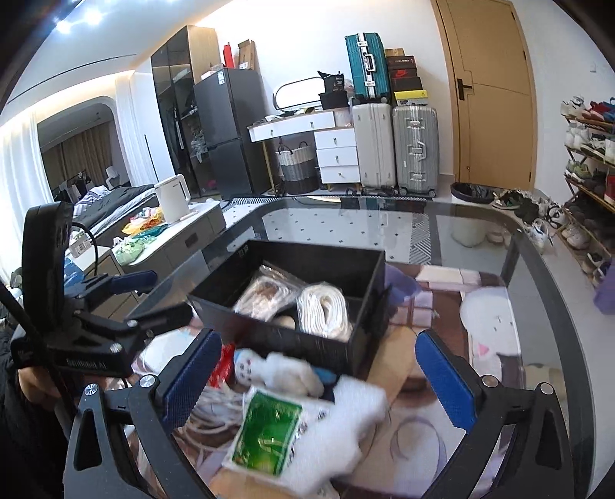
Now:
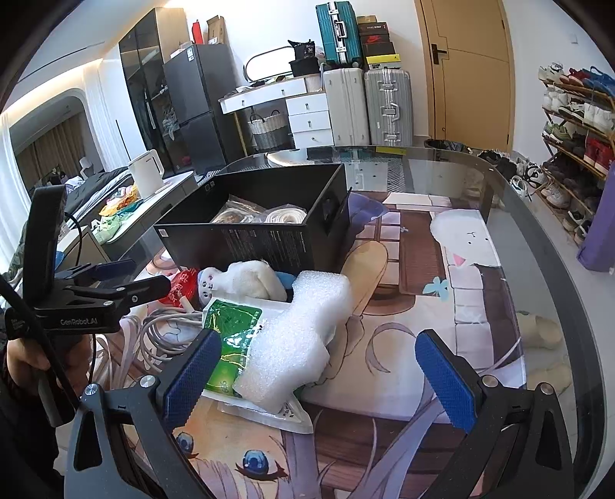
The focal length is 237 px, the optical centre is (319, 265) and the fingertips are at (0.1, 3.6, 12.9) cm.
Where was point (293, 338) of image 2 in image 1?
[333, 444]
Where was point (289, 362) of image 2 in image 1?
[328, 464]
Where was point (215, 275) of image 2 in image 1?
[254, 361]
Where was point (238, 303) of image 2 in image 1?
[279, 396]
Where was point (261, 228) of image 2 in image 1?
[306, 336]
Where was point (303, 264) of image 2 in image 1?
[343, 369]
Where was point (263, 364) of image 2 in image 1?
[305, 463]
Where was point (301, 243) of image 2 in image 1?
[344, 353]
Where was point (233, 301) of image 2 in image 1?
[273, 393]
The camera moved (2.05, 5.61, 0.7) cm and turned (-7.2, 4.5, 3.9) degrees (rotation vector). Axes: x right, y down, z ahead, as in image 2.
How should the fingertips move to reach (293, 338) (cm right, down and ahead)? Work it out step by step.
In image 1: (333, 444)
Lens distortion: too large to triangulate
Depth ~ 12.0 cm
Right of the camera = (x - centre x) * depth / focal length = (293 - 319) * 12.0 / 237 = -1.3 cm
Down from the camera = (y - centre y) * depth / focal length = (338 - 265) * 12.0 / 237 = 3.7 cm
From the fingertips = (right, down, depth) - fingertips = (-1.3, 3.7, 12.0) - (0.1, 3.6, 12.9) = (-1.4, 0.1, -0.9) cm
If I closed now, would that point be between the fingertips? yes
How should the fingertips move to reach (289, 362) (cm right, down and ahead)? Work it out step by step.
In image 1: (328, 464)
Lens distortion: too large to triangulate
Depth ~ 11.1 cm
Right of the camera ~ -1.5 cm
Down from the camera ~ 4.9 cm
From the fingertips = (right, down, depth) - fingertips = (-1.5, 4.9, 11.1) - (0.1, 3.6, 12.9) = (-1.6, 1.3, -1.8) cm
If I closed now, would that point be between the fingertips? yes
